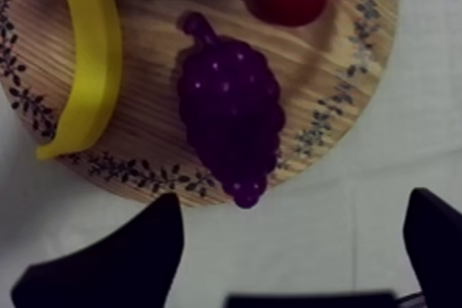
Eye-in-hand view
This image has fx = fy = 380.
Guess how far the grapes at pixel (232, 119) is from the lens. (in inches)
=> About 9.3 in.
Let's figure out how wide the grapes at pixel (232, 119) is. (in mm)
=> About 67 mm.
